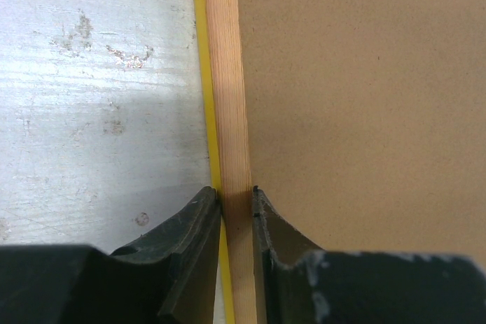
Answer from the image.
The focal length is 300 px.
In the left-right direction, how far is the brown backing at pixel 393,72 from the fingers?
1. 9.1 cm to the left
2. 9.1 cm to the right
2.
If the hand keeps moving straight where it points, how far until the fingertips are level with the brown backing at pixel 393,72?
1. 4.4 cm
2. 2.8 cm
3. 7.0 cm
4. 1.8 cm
3.
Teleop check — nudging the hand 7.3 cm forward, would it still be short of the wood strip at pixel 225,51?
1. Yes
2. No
2.
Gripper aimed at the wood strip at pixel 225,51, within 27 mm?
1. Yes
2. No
2.
